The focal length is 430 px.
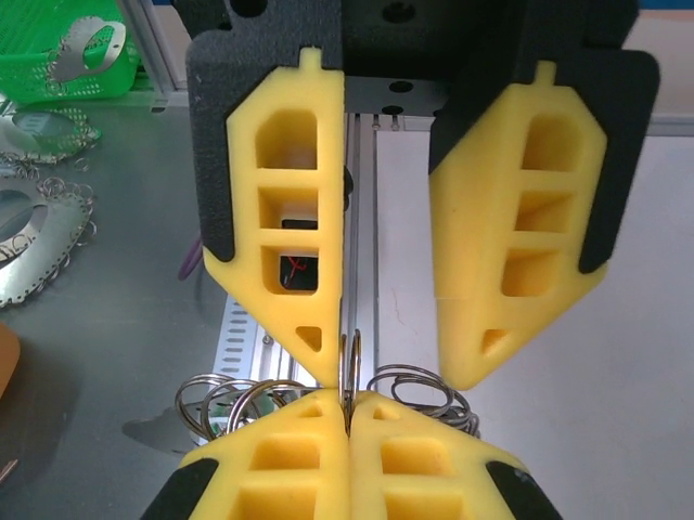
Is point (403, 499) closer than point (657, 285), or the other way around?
point (403, 499)

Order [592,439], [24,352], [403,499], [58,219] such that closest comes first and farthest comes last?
[403,499], [592,439], [24,352], [58,219]

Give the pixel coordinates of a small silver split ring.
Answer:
[356,352]

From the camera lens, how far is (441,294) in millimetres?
107

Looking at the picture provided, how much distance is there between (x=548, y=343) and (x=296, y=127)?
1.489ft

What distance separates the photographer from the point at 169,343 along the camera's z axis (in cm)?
45.9

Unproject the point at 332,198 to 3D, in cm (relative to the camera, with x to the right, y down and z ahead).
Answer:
(-0.2, -1.1, 7.7)

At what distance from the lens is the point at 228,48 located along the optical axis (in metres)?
0.070

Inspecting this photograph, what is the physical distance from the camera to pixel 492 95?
0.270 ft

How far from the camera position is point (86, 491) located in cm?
38.3

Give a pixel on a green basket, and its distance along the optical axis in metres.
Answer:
(33, 78), 0.608 metres

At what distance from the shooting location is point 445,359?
0.332 ft

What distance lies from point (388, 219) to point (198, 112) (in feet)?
1.585

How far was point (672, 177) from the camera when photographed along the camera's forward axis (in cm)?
58.1

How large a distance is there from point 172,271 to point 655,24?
73.1 cm

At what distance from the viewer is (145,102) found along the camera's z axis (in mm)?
672

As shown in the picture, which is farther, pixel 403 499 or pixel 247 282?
pixel 247 282

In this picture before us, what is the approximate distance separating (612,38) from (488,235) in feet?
0.128

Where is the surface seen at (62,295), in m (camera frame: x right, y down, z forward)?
(-0.328, 0.041, 0.490)
